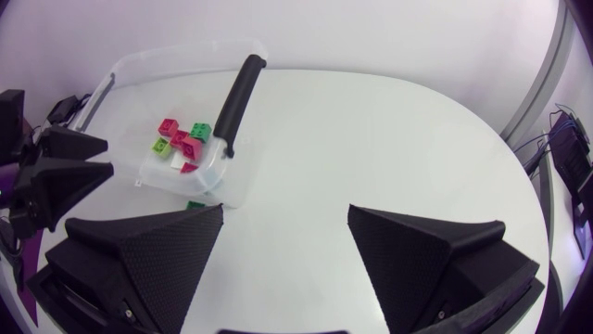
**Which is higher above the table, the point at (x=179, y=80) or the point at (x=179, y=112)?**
point at (x=179, y=80)

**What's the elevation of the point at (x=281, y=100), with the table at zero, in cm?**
0.0

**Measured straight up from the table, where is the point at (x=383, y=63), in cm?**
3.0

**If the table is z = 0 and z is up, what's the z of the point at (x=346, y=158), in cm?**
0.0

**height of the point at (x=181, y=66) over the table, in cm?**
14.9

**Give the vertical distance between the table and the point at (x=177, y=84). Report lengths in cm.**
11.6

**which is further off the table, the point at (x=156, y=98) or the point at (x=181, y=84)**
point at (x=181, y=84)

